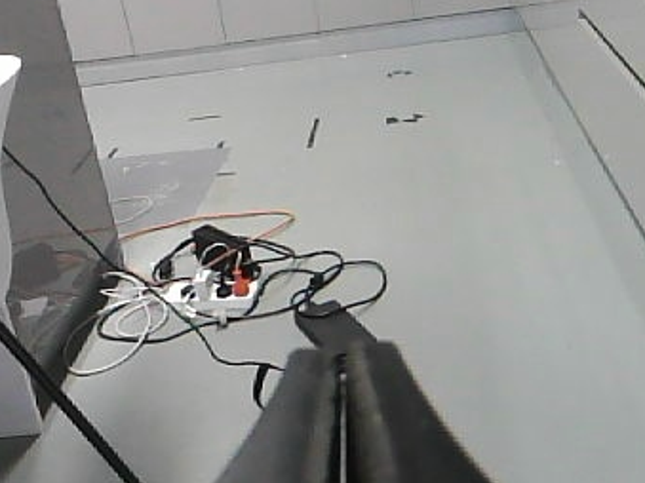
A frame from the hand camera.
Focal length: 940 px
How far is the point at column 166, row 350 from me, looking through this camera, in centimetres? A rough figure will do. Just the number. 196
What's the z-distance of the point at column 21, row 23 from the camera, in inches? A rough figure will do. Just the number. 71
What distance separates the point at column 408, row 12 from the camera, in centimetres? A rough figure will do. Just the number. 376
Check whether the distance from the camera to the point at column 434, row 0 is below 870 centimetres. yes
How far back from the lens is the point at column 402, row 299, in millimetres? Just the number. 2001
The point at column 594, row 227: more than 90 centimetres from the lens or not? yes
